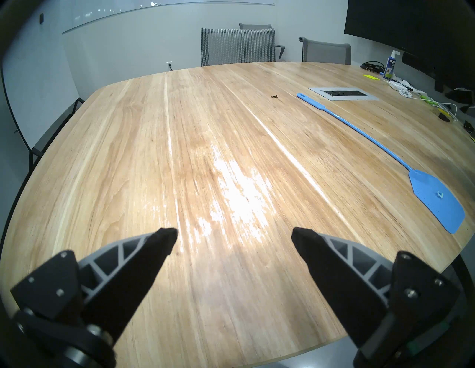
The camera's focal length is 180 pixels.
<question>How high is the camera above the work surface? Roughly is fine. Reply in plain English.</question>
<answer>The camera is at 0.19 m.</answer>
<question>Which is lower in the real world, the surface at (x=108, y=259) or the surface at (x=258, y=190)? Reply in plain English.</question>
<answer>The surface at (x=258, y=190) is lower.</answer>
